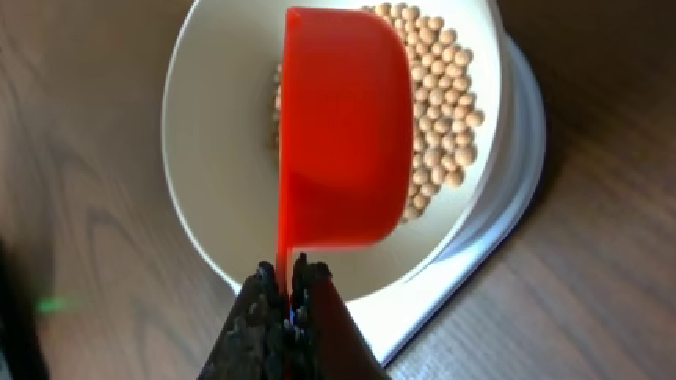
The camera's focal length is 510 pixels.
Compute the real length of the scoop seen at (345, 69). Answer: 5.0 cm
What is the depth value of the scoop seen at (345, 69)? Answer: 10.0 cm
